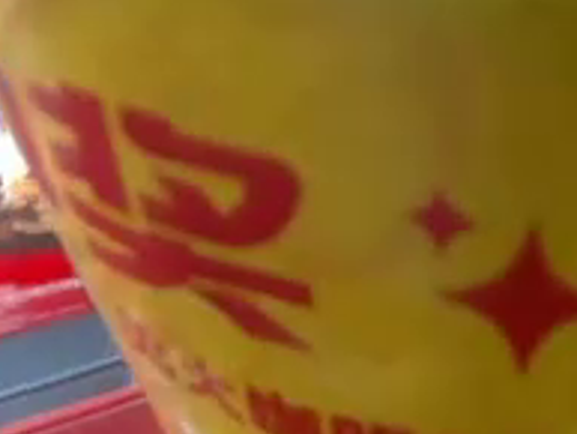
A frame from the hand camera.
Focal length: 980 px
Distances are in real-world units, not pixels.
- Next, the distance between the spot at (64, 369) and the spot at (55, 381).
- 0.5 cm
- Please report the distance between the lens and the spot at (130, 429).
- 31.8 cm
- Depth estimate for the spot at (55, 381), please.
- 31.0 cm
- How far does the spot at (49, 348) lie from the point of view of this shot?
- 31.6 cm
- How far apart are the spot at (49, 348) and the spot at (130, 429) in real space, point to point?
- 3.5 cm
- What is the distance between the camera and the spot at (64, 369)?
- 31.3 cm
